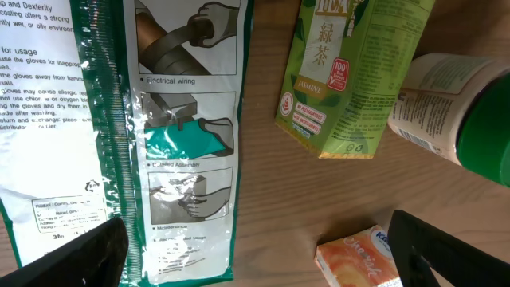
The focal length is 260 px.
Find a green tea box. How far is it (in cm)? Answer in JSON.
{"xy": [350, 72], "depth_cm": 12.0}
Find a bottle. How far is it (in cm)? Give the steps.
Location: (446, 104)
Edge pixels: (446, 159), (487, 57)
Span in pixels = sqrt((487 - 446)**2 + (159 - 57)**2) = 110 px
Real span ~ 6.4 cm
Depth = focal length * real span / span in pixels = 260 * 6.4 / 110 = 15.1 cm
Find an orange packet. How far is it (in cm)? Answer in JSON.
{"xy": [359, 259], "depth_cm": 23.3}
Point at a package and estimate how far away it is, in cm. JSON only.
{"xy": [119, 119], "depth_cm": 13.3}
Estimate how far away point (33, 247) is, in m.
0.150
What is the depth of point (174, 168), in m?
0.153
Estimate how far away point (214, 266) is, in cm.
20.3
